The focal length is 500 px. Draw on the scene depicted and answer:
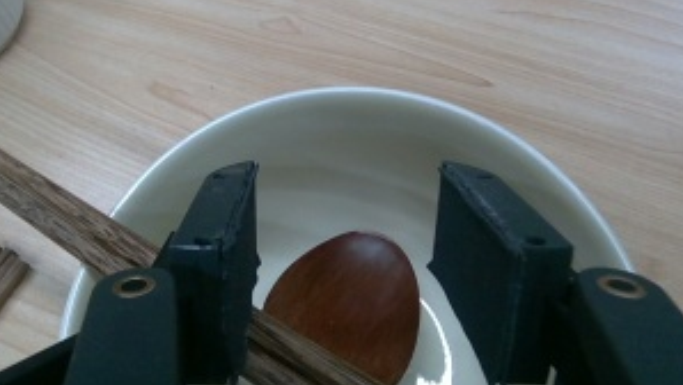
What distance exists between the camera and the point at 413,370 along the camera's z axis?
0.540 feet

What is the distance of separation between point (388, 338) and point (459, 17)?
0.548 feet

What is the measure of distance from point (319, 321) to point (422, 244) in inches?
1.71

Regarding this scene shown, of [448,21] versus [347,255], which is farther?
[448,21]

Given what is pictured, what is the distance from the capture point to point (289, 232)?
0.526ft

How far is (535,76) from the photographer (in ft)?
0.732

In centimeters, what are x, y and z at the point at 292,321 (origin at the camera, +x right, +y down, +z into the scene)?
(-1.4, 3.6, 13.8)

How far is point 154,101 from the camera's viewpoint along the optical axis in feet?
0.712

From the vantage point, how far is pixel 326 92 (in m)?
0.131

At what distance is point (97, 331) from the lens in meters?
0.057

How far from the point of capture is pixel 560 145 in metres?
0.206

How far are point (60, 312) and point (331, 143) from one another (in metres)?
0.117

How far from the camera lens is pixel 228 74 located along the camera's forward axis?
225 mm

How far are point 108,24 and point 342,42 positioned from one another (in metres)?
0.120

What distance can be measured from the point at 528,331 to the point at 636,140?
0.537 ft

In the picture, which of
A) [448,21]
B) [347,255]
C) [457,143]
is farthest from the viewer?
[448,21]

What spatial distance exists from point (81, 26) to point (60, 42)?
0.013m

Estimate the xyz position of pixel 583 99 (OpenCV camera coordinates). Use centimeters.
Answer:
(10.2, -4.0, 21.7)

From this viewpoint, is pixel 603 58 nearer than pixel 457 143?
No

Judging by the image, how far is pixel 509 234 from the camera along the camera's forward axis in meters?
0.078

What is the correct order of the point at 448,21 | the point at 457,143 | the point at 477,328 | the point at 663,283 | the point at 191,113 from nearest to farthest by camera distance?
the point at 477,328, the point at 457,143, the point at 663,283, the point at 191,113, the point at 448,21

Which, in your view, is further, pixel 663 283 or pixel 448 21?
pixel 448 21

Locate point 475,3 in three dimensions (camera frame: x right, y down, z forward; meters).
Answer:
(0.066, -0.093, 0.246)
